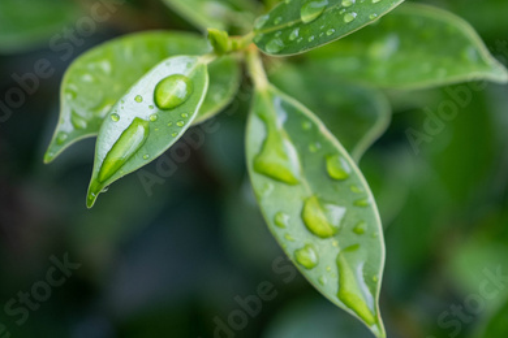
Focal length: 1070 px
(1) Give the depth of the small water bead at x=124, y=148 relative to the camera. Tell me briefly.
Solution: I'd say 6.1 in.
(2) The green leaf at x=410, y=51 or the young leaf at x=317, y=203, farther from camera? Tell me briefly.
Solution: The green leaf is more distant.
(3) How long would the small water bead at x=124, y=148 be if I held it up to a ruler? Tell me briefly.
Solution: Roughly 0.4 in at its longest.
